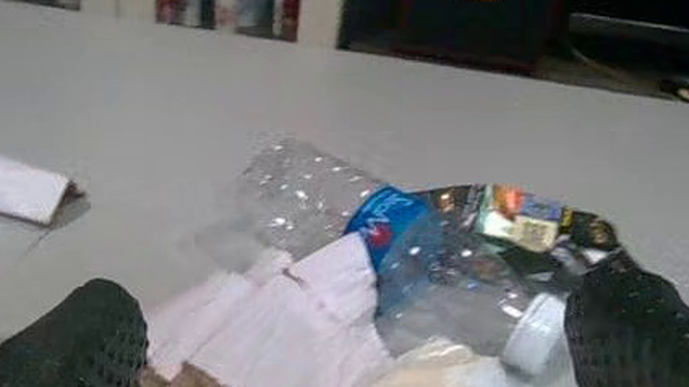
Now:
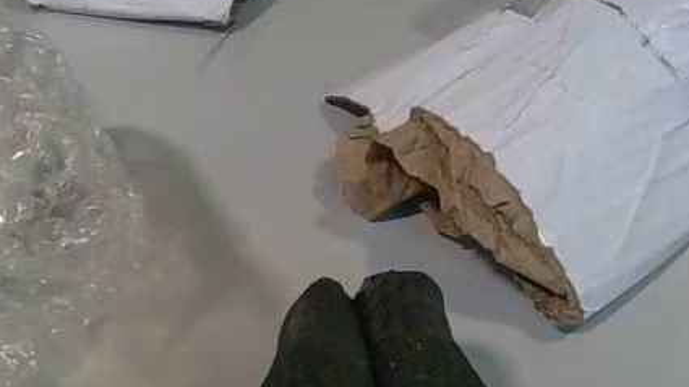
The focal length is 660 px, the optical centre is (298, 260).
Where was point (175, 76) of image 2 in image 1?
[1, 264]
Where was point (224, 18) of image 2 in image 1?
[47, 220]
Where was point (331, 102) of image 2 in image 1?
hidden
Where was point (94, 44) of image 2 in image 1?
out of view
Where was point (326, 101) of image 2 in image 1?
hidden
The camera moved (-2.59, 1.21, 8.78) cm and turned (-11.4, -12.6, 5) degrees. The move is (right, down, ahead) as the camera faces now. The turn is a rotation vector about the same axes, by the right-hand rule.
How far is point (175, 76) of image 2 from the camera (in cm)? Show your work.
Same point in image 1: (1, 264)
Lens distortion: small
With the camera's turn undone = (1, 264) rotated by (11.4, 12.6, -5) degrees = (155, 154)
Disparity in y = 154 - 76 = 78 px
Pixels from centre = 154 - 260 = -106 px
Depth = (focal length * move down - pixels from centre * move ahead) / disparity = (660 * 1.21 - (-106) * 8.78) / 78 = (798.6 - (-930.68)) / 78 = 1729.28 / 78 = 22.2 cm
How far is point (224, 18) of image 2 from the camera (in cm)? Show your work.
Same point in image 1: (47, 220)
Lens distortion: small
With the camera's turn undone = (47, 220) rotated by (11.4, 12.6, -5) degrees = (190, 106)
Disparity in y = 106 - 18 = 88 px
Pixels from centre = 106 - 260 = -154 px
Depth = (focal length * move down - pixels from centre * move ahead) / disparity = (660 * 1.21 - (-154) * 8.78) / 88 = (798.6 - (-1352.12)) / 88 = 2150.72 / 88 = 24.4 cm
